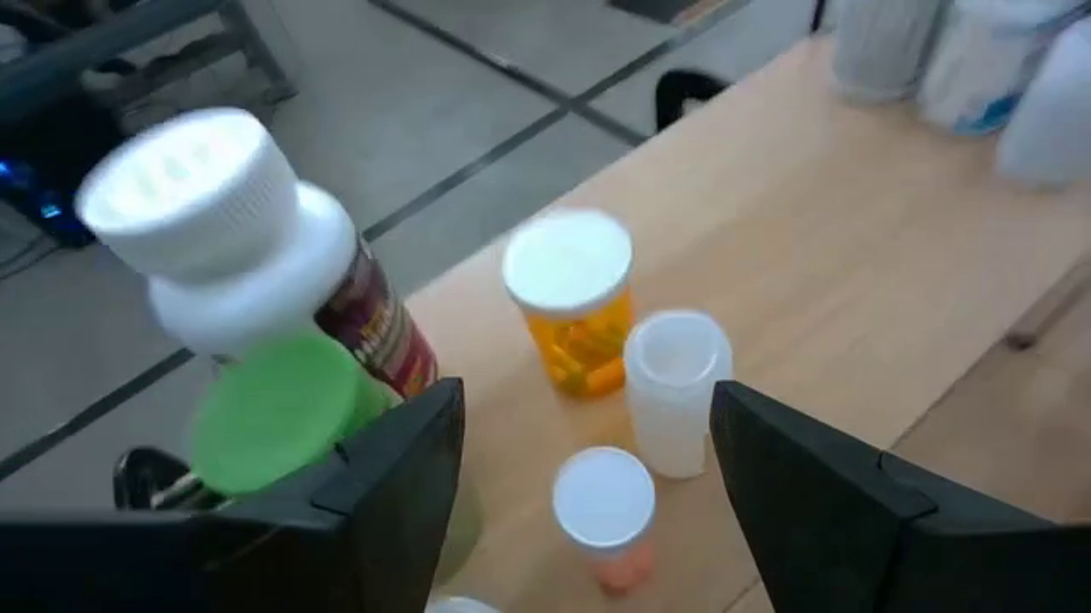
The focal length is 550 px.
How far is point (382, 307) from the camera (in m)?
0.185
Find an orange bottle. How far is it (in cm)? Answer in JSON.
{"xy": [571, 307], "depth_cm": 17.3}
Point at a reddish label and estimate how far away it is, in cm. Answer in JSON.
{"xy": [389, 327], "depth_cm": 19.0}
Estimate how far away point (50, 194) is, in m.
1.803
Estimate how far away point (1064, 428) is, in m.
0.320
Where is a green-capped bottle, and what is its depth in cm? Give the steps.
Location: (275, 418)
Opposite edges: (191, 455), (358, 364)
Apparent span = sqrt((358 - 191)^2 + (455 - 364)^2) = 190 px
True span: about 4.2 cm
Depth = focal length * true span / apparent span = 550 * 4.2 / 190 = 12.2 cm
